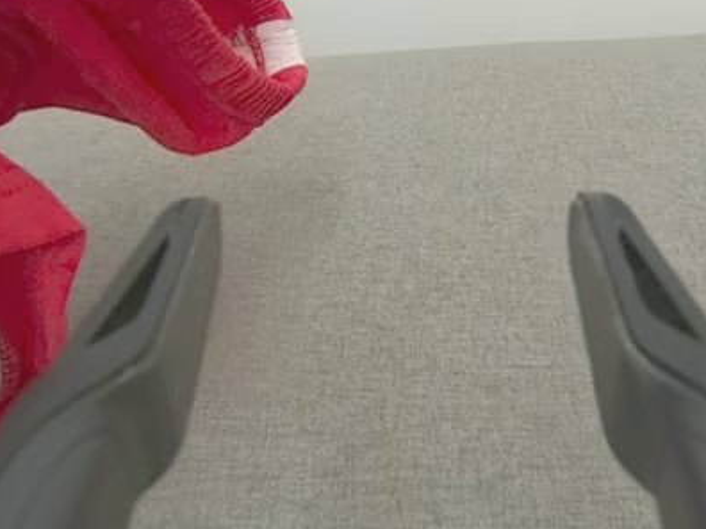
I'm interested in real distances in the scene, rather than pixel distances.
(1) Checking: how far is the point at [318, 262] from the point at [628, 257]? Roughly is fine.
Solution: Around 23 centimeters.
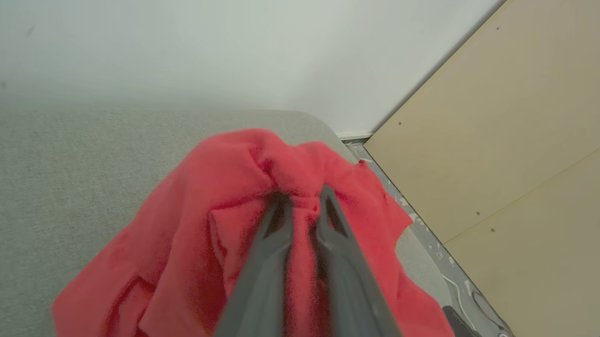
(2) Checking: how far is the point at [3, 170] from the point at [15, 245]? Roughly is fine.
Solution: Around 8 centimeters.
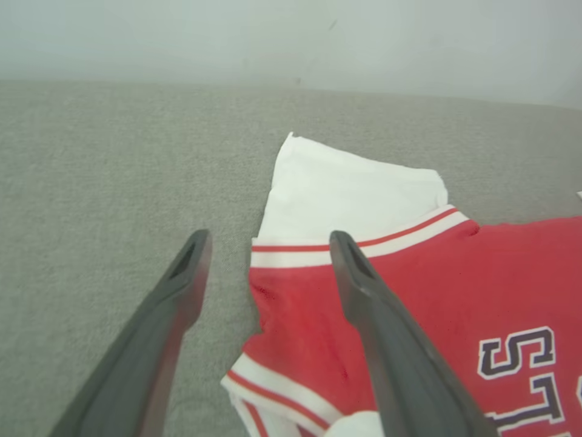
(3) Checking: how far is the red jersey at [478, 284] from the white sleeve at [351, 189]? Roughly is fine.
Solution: Around 11 centimeters.
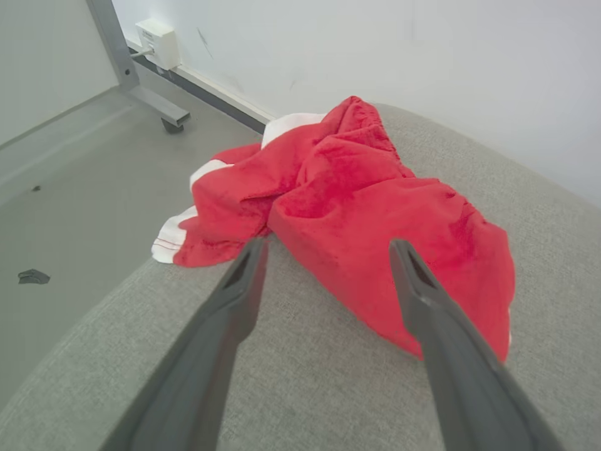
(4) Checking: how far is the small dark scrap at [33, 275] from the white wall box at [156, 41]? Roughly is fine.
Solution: Around 58 centimeters.
